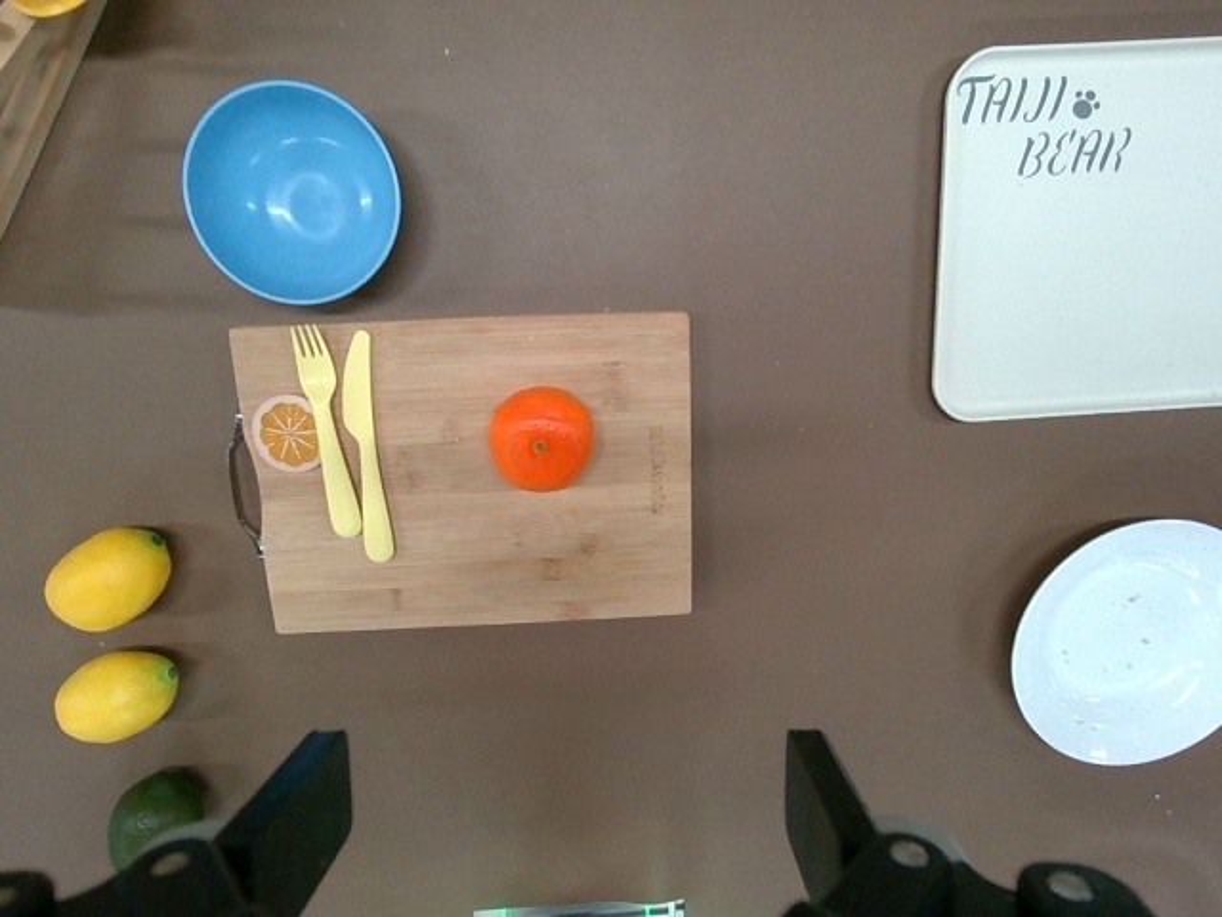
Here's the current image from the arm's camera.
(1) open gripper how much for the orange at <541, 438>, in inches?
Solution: 2.7 inches
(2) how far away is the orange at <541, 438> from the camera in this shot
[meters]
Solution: 0.494 meters
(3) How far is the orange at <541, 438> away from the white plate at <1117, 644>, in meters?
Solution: 0.532 meters
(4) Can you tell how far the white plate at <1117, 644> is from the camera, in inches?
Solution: 25.0 inches
